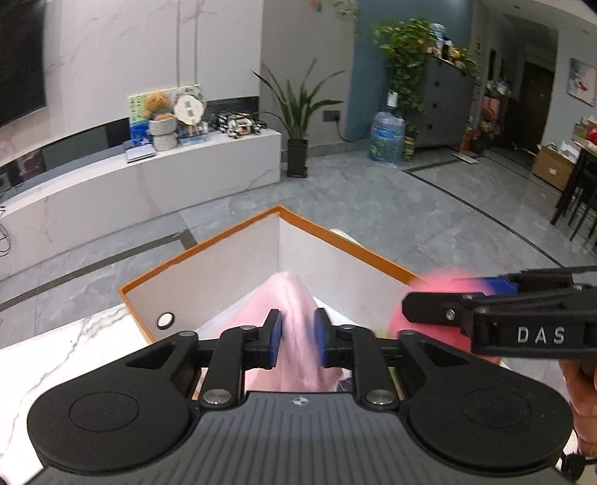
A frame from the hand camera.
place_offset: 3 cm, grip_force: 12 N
<question>What's the length of the vector from the surface at (455,93) to the potted plant @ (299,123)? No need to be exact. Reply in plain English.</question>
<answer>They're about 6 ft apart.</answer>
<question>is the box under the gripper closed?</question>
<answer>No, its top is open.</answer>
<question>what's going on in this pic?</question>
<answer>A black gripper is held over an open white box with pale pink material inside, in a room with grey floor tiles, plants and a large water bottle.</answer>
<question>Between the potted plant @ (299,123) and the pale pink cloth @ (295,299), which is further from where the shot was taken? Reply in plain English.</question>
<answer>The potted plant is deeper.</answer>
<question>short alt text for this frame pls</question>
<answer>Gripper over an open box in a living room</answer>
<question>Could you estimate how far the surface at (356,138) is from the camera? No need to be exact. Reply in plain English.</question>
<answer>7 ft.</answer>
<question>Using depth, how far is the surface at (123,59) from the pale pink cloth @ (295,299)? No need to be exact. Reply in plain English.</question>
<answer>Straight line: 5 ft.</answer>
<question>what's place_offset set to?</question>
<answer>3 cm</answer>
